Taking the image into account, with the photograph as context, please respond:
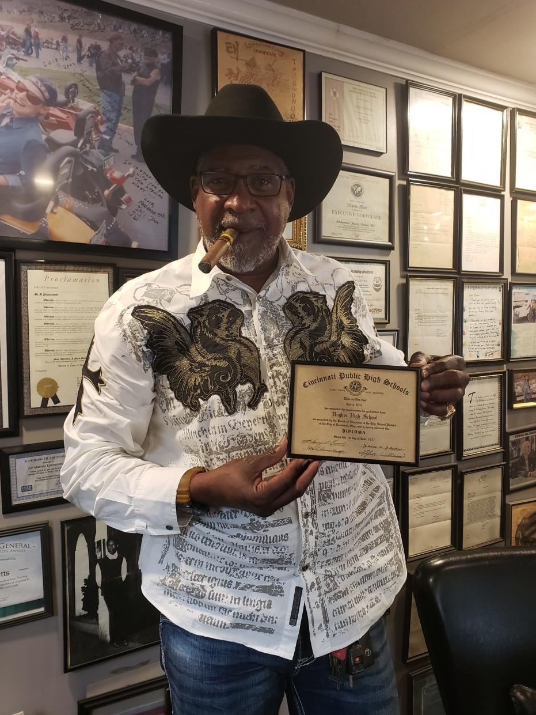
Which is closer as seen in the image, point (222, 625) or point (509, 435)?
point (222, 625)

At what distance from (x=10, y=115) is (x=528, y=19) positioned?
1.54 meters

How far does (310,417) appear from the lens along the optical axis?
26.3 inches

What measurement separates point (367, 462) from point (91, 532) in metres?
0.95

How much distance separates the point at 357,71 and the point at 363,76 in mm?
29

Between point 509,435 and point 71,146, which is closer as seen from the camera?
point 71,146

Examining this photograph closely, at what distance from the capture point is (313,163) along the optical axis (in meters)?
1.05

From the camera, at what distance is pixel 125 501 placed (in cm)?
80

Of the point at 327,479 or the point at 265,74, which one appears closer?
the point at 327,479

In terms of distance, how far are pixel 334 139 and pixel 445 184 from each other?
964 mm

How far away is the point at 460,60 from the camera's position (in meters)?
1.76

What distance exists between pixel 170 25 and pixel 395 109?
82 cm

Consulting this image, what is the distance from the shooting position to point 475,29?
1.55 metres

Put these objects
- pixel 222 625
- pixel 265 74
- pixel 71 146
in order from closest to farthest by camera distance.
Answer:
pixel 222 625 → pixel 71 146 → pixel 265 74

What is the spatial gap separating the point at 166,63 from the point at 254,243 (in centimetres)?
75

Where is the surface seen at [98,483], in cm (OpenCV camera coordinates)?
(-28, 21, 81)

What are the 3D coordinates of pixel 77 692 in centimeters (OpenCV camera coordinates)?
(-52, 91, 131)

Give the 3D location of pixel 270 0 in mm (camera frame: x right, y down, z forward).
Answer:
(7, -1036, 1393)

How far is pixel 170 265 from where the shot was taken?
97cm

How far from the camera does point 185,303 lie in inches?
36.1

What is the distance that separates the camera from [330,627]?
0.86 metres

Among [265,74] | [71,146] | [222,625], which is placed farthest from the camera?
[265,74]

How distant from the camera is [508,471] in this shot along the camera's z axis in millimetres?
2051
